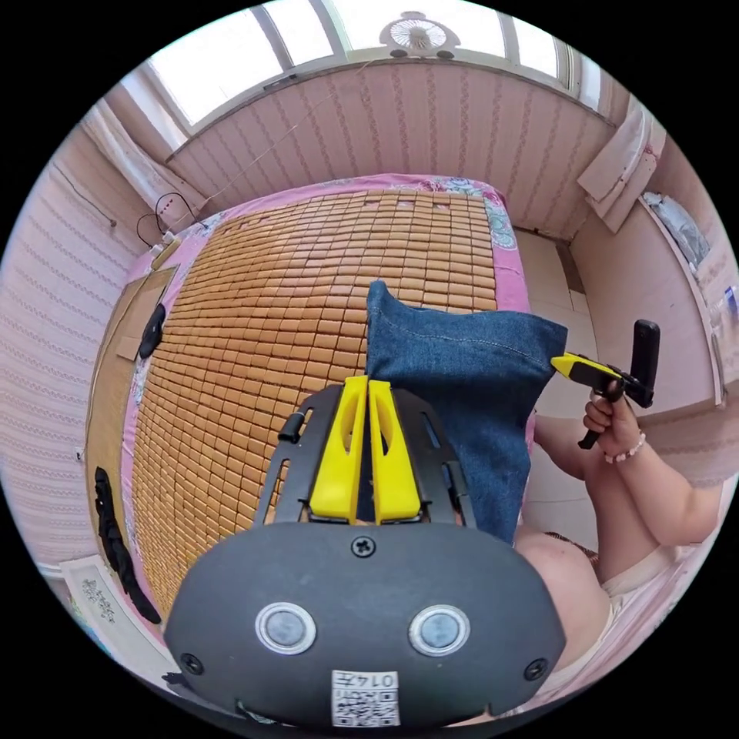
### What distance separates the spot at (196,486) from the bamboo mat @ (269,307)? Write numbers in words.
Four hundred twenty-one millimetres

